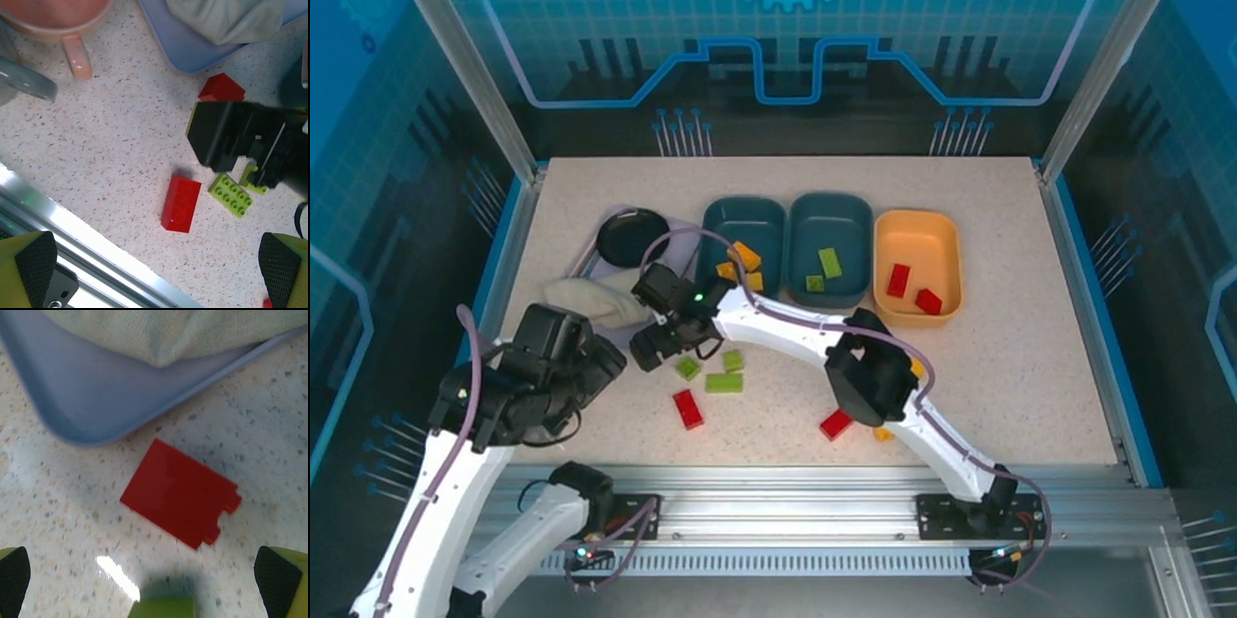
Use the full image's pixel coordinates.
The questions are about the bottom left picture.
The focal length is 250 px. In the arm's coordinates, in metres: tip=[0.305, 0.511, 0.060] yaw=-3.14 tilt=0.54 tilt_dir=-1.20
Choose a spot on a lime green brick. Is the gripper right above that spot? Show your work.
Lime green brick: pixel (167, 608)
Spot straight below the gripper: (158, 533)
Error right in the image ≈ 0.006 m
Error up in the image ≈ -0.033 m
Image right, in the arm's axes = (cos(yaw), sin(yaw)) = (cos(-3.14), sin(-3.14)) = (-1.000, -0.002)
Image up, in the arm's axes = (-sin(yaw), cos(yaw)) = (0.002, -1.000)
Move = error right × image right + error up × image up = 0.006 × (-1.000, -0.002) + (-0.033) × (0.002, -1.000) = (-0.006, 0.033) m
New position = tip + move = (0.305, 0.511) + (-0.006, 0.033) = (0.299, 0.544) m
Length of the move = √((-0.006)² + 0.033²) = 0.034 m
Lined up (within 0.02 m)? 0.034 ≥ 0.02, so no
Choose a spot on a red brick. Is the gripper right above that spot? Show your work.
Red brick: pixel (179, 493)
Spot straight below the gripper: (158, 533)
Error right in the image ≈ 0.014 m
Error up in the image ≈ 0.024 m
Image right, in the arm's axes = (cos(yaw), sin(yaw)) = (cos(-3.14), sin(-3.14)) = (-1.000, -0.002)
Image up, in the arm's axes = (-sin(yaw), cos(yaw)) = (0.002, -1.000)
Move = error right × image right + error up × image up = 0.014 × (-1.000, -0.002) + 0.024 × (0.002, -1.000) = (-0.014, -0.024) m
New position = tip + move = (0.305, 0.511) + (-0.014, -0.024) = (0.291, 0.487) m
Length of the move = √((-0.014)² + (-0.024)²) = 0.028 m
Lined up (within 0.02 m)? 0.028 ≥ 0.02, so no
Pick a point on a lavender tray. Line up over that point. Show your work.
Lavender tray: pixel (92, 412)
Spot straight below the gripper: (158, 533)
Error right in the image ≈ -0.035 m
Error up in the image ≈ 0.066 m
Image right, in the arm's axes = (cos(yaw), sin(yaw)) = (cos(-3.14), sin(-3.14)) = (-1.000, -0.002)
Image up, in the arm's axes = (-sin(yaw), cos(yaw)) = (0.002, -1.000)
Move = error right × image right + error up × image up = -0.035 × (-1.000, -0.002) + 0.066 × (0.002, -1.000) = (0.035, -0.066) m
New position = tip + move = (0.305, 0.511) + (0.035, -0.066) = (0.340, 0.445) m
Length of the move = √(0.035² + (-0.066)²) = 0.075 m
Already lined up (within 0.02 m)? 0.075 ≥ 0.02, so no
